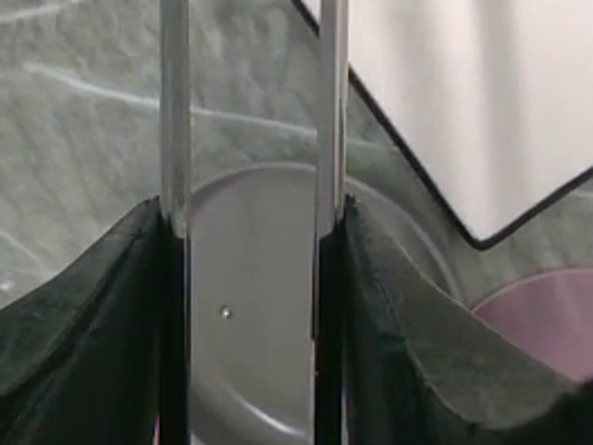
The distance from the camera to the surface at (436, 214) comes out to 29.3 centimeters.
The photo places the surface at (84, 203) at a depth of 31.0 centimeters.
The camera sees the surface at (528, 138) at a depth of 26.6 centimeters.
